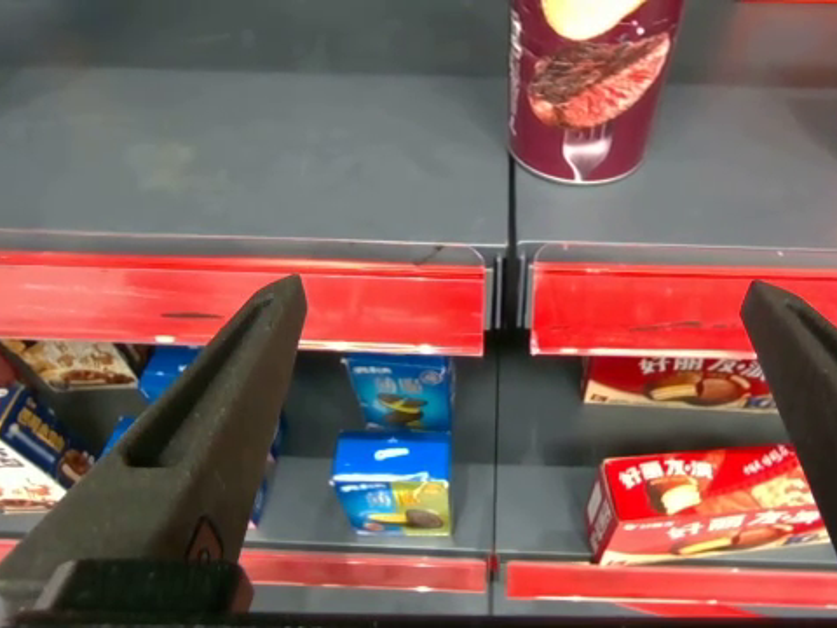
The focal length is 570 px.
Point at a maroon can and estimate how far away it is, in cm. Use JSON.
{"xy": [592, 88], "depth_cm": 22.0}
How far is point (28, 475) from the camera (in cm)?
50.5
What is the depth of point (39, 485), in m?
0.519
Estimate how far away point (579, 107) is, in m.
0.227
